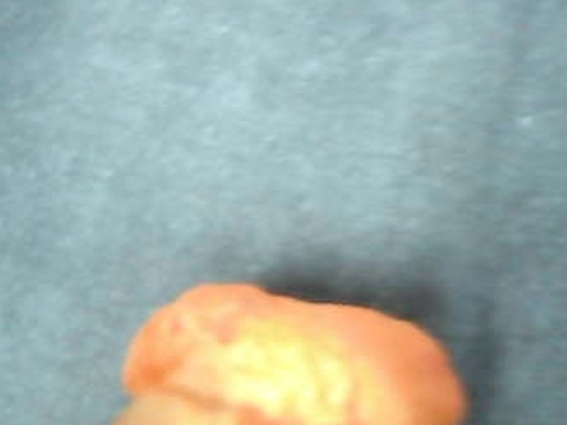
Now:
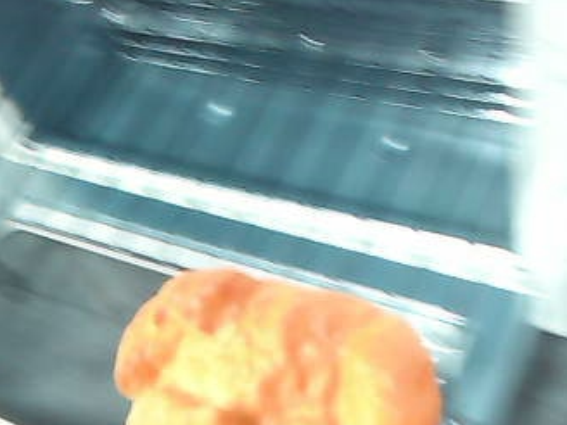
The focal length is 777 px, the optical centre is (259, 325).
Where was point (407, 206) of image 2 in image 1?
out of view
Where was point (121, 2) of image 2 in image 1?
out of view
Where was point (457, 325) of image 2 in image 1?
out of view
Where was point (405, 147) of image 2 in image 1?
out of view
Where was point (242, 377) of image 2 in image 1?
moved
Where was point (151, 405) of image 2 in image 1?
moved
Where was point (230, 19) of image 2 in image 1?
out of view
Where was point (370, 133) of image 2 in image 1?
out of view
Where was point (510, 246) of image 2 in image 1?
out of view
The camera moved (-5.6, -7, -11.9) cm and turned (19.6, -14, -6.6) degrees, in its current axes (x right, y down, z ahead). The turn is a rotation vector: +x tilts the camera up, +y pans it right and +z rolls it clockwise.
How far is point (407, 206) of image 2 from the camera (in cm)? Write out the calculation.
Match in image 1: out of view, so can't triangulate
Depth ≈ 35.8 cm
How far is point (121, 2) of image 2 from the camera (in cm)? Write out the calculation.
Match in image 1: out of view, so can't triangulate
Depth ≈ 43.6 cm
